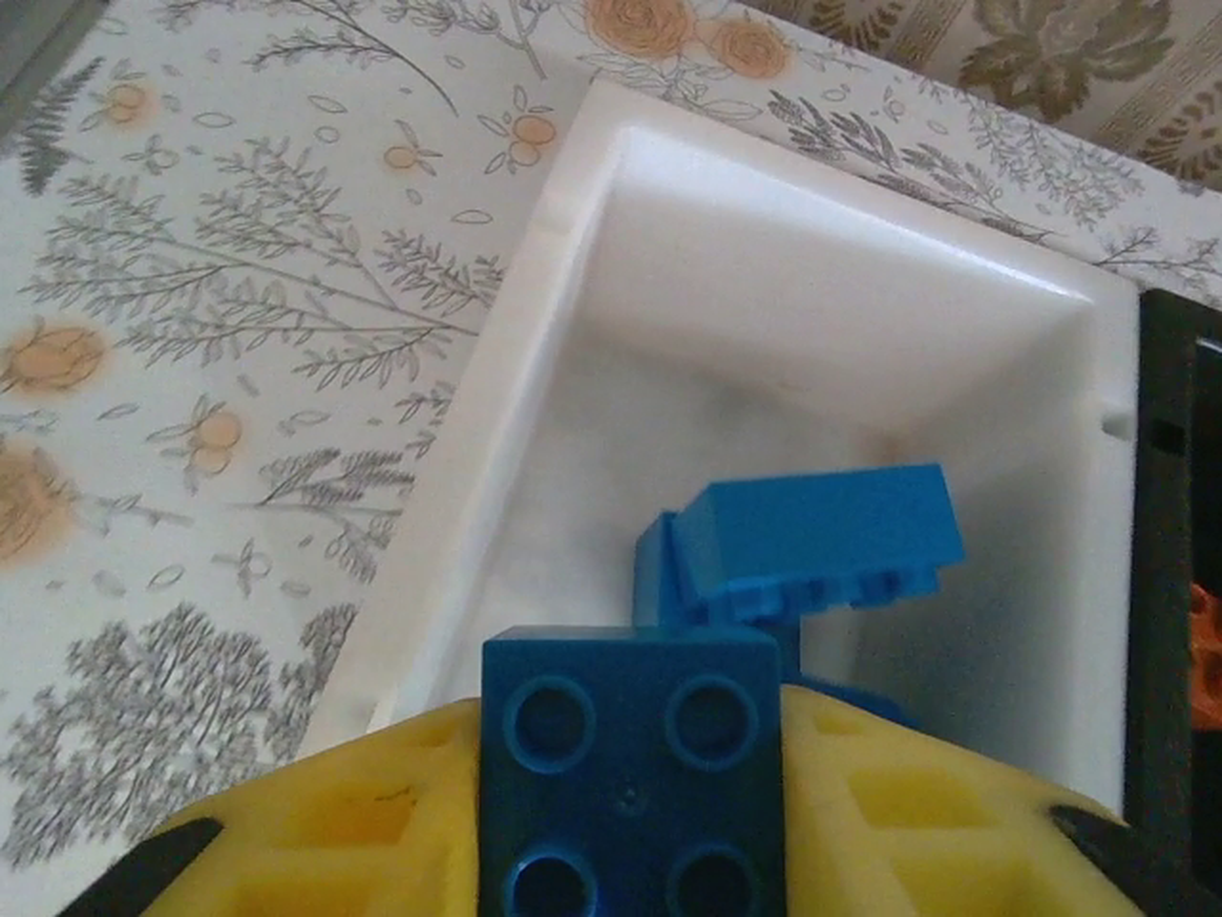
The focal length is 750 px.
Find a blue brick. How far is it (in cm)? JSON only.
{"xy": [774, 549], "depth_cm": 13.4}
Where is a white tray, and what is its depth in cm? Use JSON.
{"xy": [722, 306], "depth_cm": 18.4}
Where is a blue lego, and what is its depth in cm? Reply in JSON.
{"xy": [634, 803], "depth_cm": 7.5}
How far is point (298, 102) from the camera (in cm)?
22.4
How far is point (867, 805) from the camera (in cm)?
7.1
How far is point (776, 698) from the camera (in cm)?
7.7
